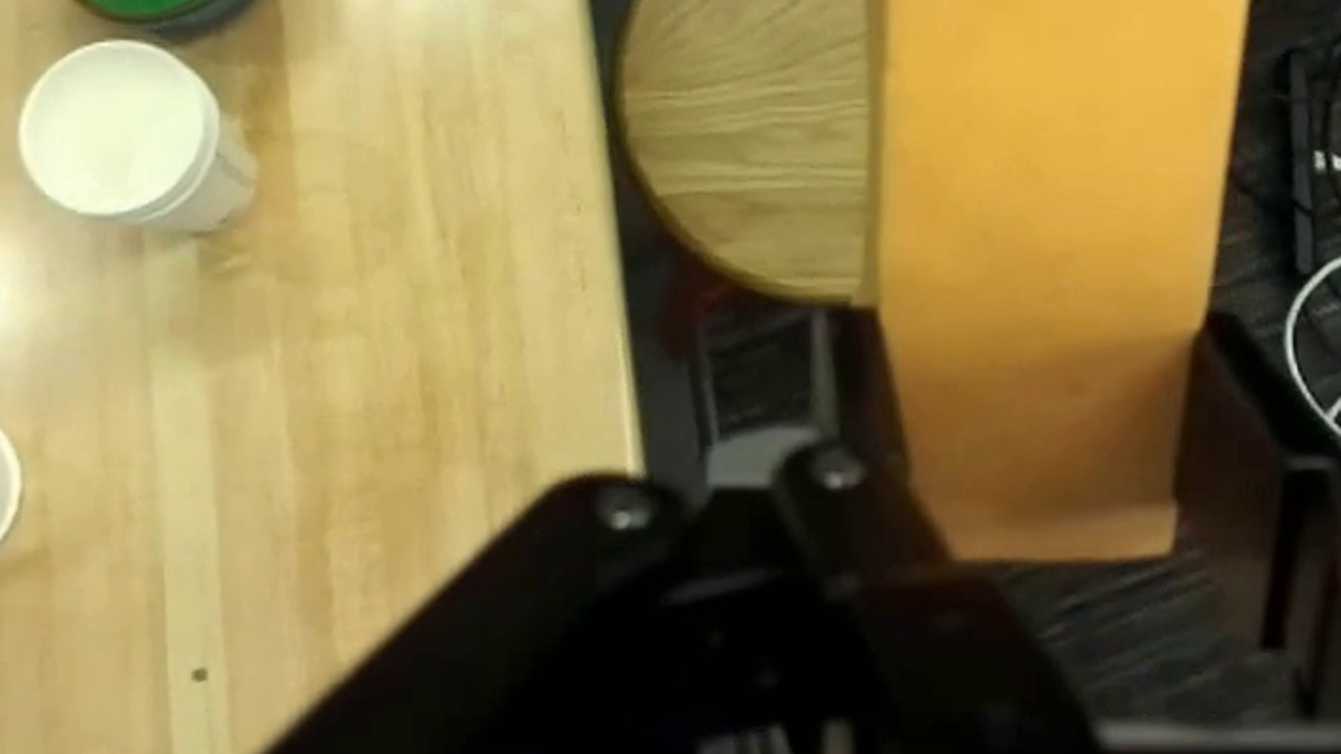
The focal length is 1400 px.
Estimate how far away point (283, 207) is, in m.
0.73
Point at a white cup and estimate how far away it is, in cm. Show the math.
Position in the image: (130, 142)
Edge pixels: (125, 221), (156, 46)
Size in the image = sqrt((156 - 125)^2 + (221 - 46)^2) = 178 px
Actual size ≈ 8.2 cm
Distance from the camera = focal length * actual size / size in the image = 1400 * 8.2 / 178 = 64.5 cm
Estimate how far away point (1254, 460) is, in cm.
14.2
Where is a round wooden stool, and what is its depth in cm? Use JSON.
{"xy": [749, 42], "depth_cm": 111.6}
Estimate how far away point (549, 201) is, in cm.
73.3
